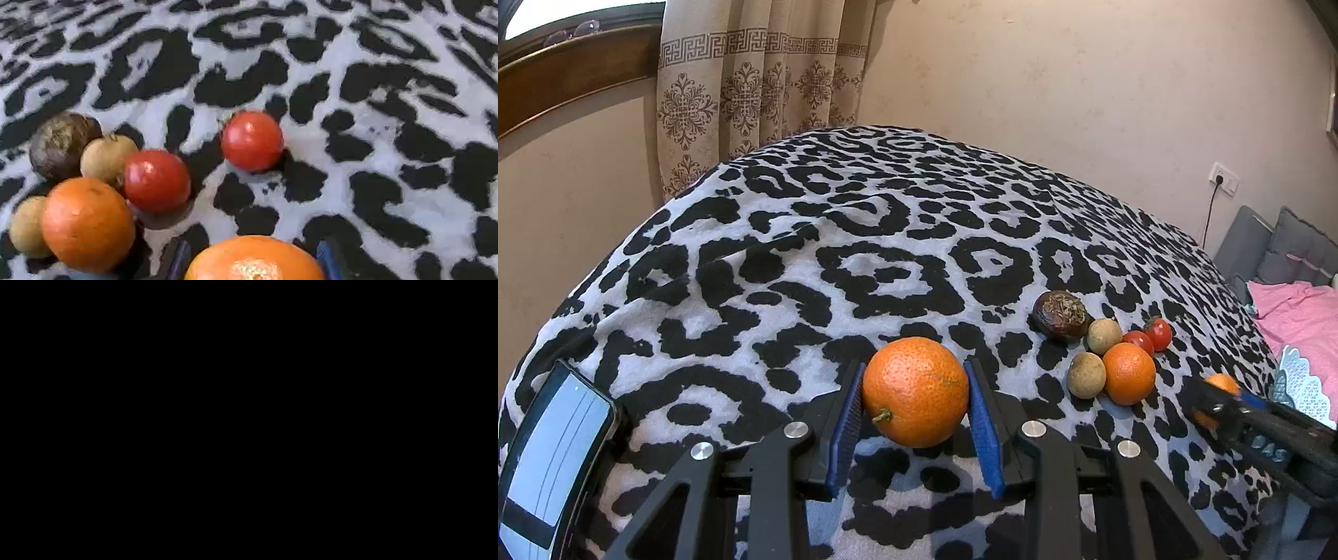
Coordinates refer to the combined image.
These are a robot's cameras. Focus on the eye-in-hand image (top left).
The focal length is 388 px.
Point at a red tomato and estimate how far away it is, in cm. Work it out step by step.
Location: (157, 181)
Edges: (123, 182), (191, 182)
Size in the image = 191 - 123 = 68 px
Real size ≈ 2.9 cm
Depth = focal length · real size / size in the image = 388 · 2.9 / 68 = 16.5 cm
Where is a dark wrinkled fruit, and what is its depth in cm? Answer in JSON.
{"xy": [63, 146], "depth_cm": 17.4}
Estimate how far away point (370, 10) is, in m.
0.25
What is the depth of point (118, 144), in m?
0.17
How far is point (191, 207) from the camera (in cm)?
16.7
